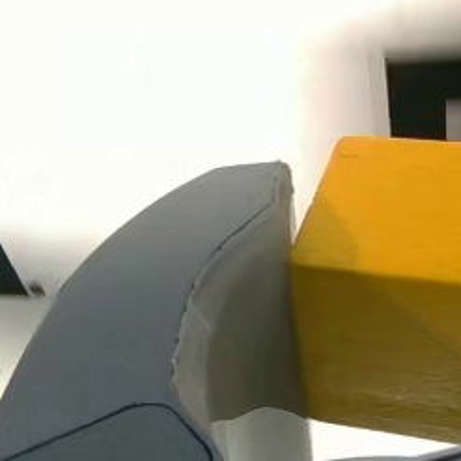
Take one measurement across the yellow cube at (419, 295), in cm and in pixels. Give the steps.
Actual size ≈ 5.1 cm
Edges: (412, 433), (428, 142)
Apparent size = √((428 − 412)² + (433 − 142)²) = 291 px
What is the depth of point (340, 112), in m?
0.24
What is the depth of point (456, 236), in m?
0.11
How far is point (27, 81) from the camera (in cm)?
25.5
